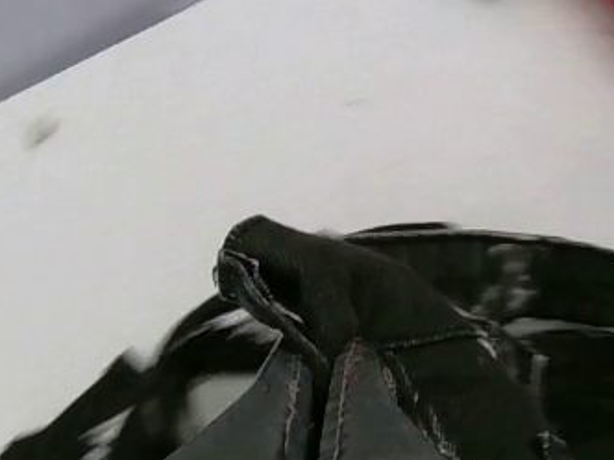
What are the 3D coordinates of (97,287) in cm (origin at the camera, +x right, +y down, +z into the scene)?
(-15.7, 4.4, 55.7)

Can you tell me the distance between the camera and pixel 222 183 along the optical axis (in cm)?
57.3

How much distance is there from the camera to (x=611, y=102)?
1.736ft

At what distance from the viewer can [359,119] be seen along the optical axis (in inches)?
22.49

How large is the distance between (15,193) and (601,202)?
18.07 inches

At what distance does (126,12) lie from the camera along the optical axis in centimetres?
65.5

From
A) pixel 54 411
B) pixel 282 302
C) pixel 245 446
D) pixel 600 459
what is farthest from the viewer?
pixel 54 411

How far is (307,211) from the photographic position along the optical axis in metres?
0.545

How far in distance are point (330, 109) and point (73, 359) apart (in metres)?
0.271

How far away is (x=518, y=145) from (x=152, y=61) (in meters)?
0.320

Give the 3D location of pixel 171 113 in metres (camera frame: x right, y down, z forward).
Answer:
(-0.111, -0.095, 0.615)

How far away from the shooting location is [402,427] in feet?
0.303

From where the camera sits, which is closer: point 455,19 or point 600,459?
point 600,459

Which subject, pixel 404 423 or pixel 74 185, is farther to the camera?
pixel 74 185

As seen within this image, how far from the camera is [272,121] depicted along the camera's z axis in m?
0.589

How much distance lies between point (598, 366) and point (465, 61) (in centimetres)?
27.8

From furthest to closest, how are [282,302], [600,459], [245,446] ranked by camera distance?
[600,459] > [282,302] > [245,446]

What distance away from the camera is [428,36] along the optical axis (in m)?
0.592

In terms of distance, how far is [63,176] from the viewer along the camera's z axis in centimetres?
61.0

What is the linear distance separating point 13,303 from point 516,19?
452mm

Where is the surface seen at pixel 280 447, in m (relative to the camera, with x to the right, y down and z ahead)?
(-0.003, 0.027, 0.088)

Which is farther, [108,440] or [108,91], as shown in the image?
[108,91]

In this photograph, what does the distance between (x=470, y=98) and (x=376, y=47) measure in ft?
0.307
